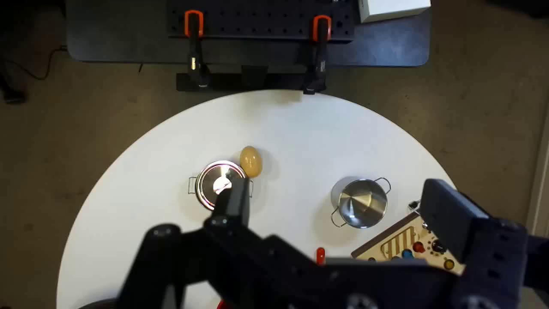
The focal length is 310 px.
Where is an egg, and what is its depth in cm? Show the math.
Location: (250, 158)
Endpoints: (244, 147), (258, 175)
Apparent size = √((258 − 244)² + (175 − 147)²) = 31 px
Actual size ≈ 6.2 cm
Depth = focal length × actual size / apparent size = 310 × 6.2 / 31 = 62.0 cm
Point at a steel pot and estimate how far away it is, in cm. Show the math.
Location: (359, 195)
Endpoints: (359, 228), (361, 178)
Apparent size = √((361 − 359)² + (228 − 178)²) = 50 px
Actual size ≈ 9.5 cm
Depth = focal length × actual size / apparent size = 310 × 9.5 / 50 = 58.9 cm
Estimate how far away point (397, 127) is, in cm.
66.8
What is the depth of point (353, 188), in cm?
60.5
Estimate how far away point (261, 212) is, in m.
0.654
